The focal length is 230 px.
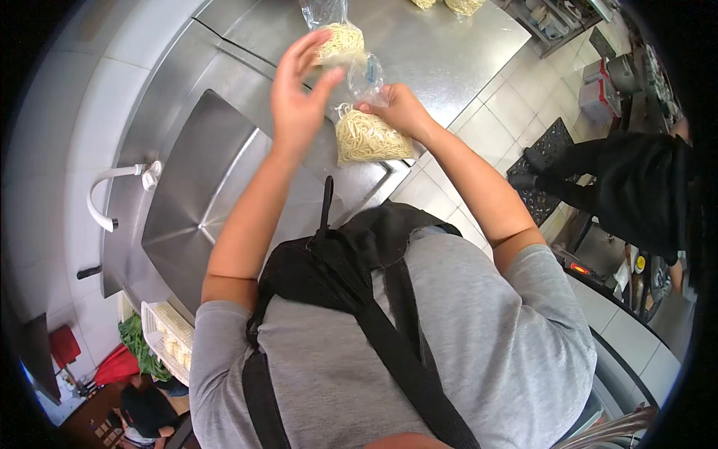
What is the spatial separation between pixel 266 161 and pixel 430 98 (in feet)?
1.048

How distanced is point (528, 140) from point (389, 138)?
1.299 metres

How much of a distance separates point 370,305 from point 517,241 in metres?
0.229

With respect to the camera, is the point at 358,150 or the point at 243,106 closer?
the point at 358,150

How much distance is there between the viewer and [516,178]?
1.091 meters

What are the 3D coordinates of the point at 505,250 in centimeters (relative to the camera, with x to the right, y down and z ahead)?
(21.9, 2.4, 27.5)

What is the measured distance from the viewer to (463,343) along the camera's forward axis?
0.151 m

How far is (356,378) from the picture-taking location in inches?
5.62

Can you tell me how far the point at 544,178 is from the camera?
1041 millimetres

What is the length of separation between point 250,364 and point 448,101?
0.498 metres

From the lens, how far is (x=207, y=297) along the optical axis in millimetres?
264

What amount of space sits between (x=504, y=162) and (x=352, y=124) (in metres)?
1.196

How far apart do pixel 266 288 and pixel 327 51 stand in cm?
39.5

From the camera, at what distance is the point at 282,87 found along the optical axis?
0.197 meters

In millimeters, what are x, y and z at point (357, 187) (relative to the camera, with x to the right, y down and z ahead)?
(10, -87, 431)

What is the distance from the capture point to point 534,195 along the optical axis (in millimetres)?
1097

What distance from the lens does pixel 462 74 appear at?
1.134ft

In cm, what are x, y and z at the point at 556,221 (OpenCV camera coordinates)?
(136.0, -8.3, 107.9)

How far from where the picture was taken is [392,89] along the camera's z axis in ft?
0.930
